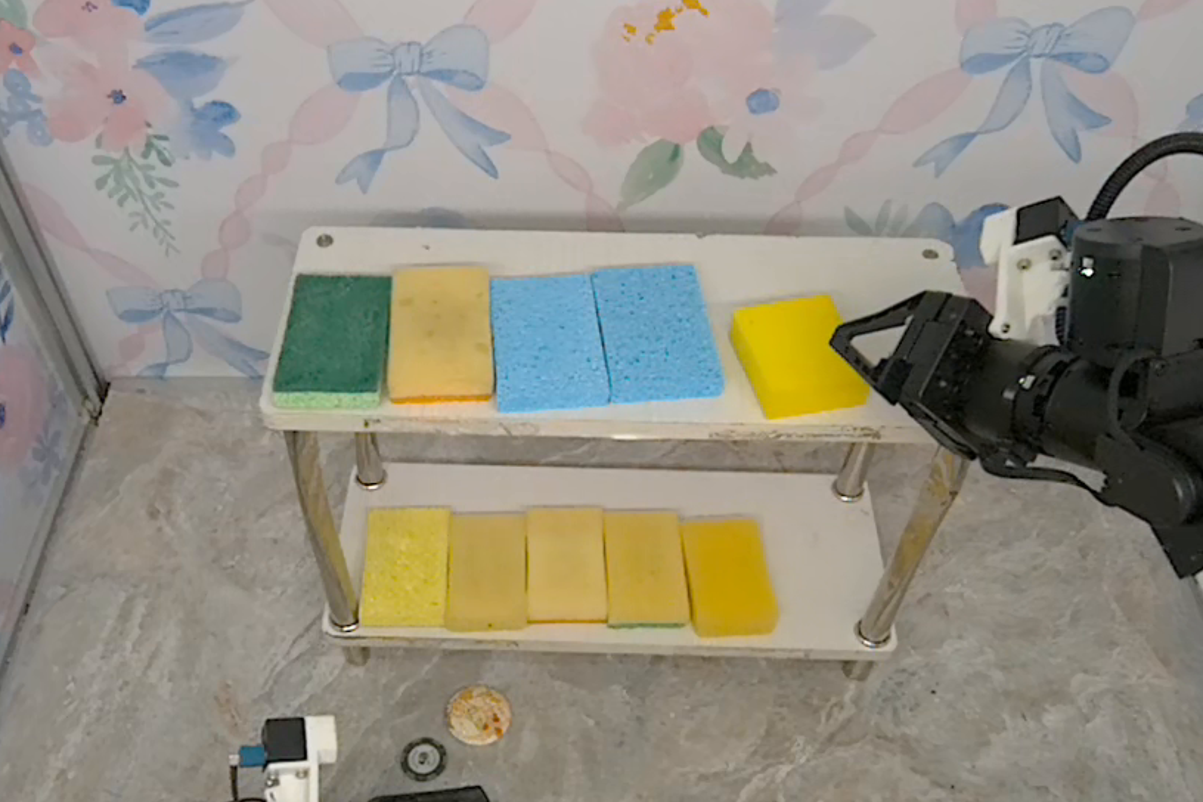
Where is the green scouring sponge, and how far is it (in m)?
(335, 336), 0.749 m
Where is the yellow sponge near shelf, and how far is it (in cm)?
(732, 591), 96.3 cm
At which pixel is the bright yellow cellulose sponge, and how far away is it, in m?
(408, 578), 0.976 m
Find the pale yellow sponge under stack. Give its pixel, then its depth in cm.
(439, 349), 74.4 cm
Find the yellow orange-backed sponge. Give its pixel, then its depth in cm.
(566, 587), 96.3 cm
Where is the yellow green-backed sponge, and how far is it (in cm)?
(642, 548), 98.9 cm
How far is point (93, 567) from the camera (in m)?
1.085
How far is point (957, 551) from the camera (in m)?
1.097
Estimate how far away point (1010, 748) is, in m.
0.961
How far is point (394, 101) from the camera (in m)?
1.008
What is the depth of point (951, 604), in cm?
105.5
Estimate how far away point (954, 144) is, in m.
1.044
